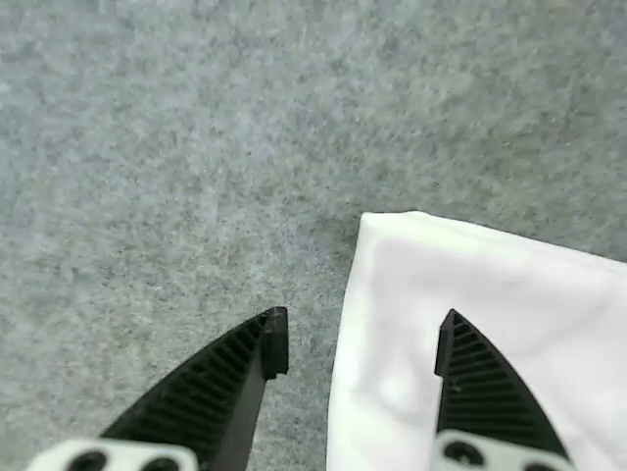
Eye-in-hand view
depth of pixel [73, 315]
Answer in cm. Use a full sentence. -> The scene depth at pixel [73, 315] is 15.6 cm.
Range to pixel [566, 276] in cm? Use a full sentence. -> Along the camera's viewing axis, pixel [566, 276] is 14.9 cm out.
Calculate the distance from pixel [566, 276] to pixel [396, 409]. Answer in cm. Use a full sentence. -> distance from pixel [566, 276] to pixel [396, 409] is roughly 7.5 cm
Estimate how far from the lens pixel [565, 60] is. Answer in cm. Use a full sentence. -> The photo places pixel [565, 60] at a depth of 13.5 cm.
